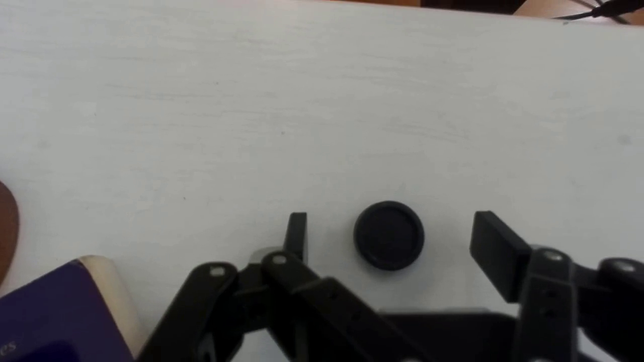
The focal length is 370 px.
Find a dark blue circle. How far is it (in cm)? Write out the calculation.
Location: (389, 235)
Endpoints: (363, 211), (415, 259)
Size in pixels = √((415 - 363)² + (259 - 211)²) = 71 px
True size ≈ 3.1 cm
Depth = focal length × true size / size in pixels = 370 × 3.1 / 71 = 16.2 cm
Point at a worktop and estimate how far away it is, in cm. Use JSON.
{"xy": [201, 126], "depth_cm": 17.2}
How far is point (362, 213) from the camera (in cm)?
16.8
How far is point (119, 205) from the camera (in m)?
0.164
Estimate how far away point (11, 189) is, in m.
0.161
